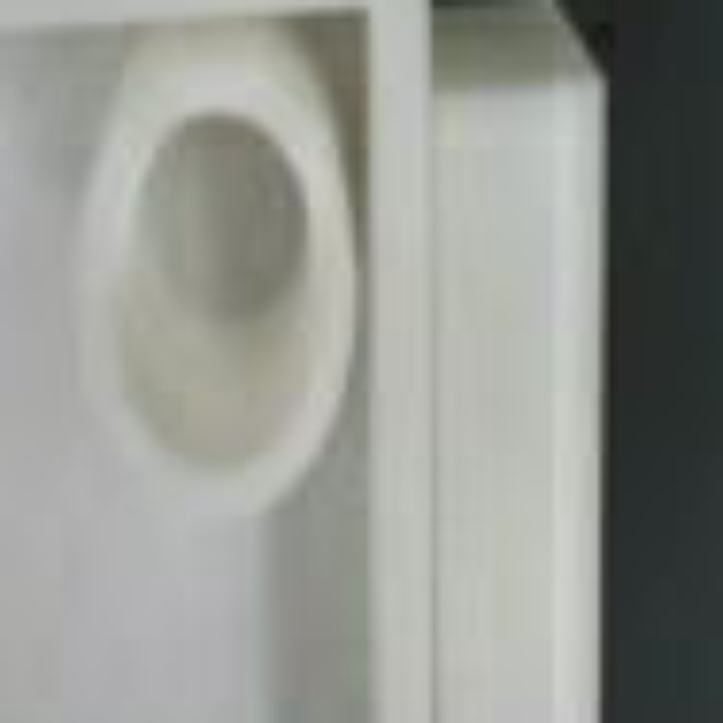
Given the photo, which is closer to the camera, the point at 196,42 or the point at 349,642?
the point at 196,42

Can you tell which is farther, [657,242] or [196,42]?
[657,242]

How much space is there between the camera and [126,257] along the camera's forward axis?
0.147m

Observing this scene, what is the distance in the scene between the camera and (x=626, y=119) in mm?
170

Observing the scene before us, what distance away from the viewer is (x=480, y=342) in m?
0.145

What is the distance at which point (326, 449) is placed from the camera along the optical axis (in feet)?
0.565

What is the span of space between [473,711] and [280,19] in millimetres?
54

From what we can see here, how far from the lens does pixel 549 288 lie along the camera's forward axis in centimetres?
14.4

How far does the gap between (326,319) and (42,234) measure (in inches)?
1.74

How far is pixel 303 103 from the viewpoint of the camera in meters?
0.141

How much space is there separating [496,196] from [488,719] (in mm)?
38

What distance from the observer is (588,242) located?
143 mm

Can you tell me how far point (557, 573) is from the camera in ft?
0.495

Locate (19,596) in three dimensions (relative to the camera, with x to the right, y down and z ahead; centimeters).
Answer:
(-4.8, 1.9, 17.5)

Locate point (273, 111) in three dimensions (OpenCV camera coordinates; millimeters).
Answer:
(-10, -16, 140)

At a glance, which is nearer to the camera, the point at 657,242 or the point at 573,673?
the point at 573,673

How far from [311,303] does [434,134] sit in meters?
0.020

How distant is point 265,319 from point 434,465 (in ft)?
0.091

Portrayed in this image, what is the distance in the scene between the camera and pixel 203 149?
160mm

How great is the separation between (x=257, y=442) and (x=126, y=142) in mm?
26

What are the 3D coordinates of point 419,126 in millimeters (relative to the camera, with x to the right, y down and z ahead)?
(7, -15, 140)
